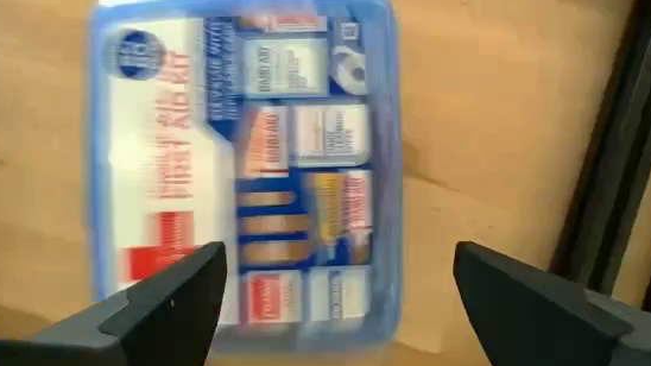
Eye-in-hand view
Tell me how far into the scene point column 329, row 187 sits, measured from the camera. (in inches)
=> 6.2 inches
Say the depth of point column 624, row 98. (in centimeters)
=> 20.8 centimeters
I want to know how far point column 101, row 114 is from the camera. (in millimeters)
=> 151 millimeters
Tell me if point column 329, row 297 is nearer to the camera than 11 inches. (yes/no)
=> Yes
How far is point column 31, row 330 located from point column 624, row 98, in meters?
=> 0.339 meters
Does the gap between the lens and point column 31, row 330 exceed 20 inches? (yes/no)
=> No
